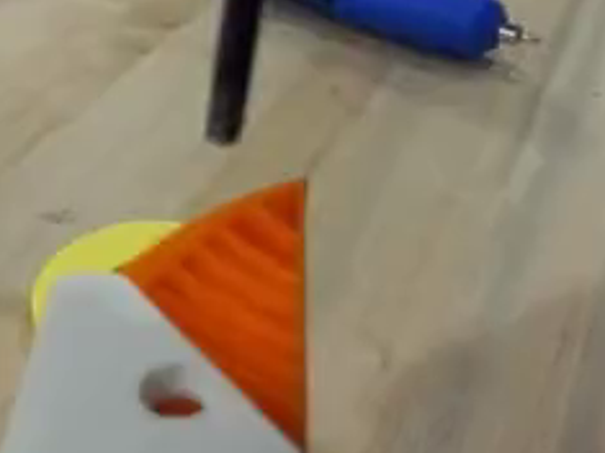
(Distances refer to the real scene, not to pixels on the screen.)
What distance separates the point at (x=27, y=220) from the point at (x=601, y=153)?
295 mm
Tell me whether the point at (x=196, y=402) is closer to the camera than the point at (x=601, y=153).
yes
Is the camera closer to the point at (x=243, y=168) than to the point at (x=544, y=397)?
no
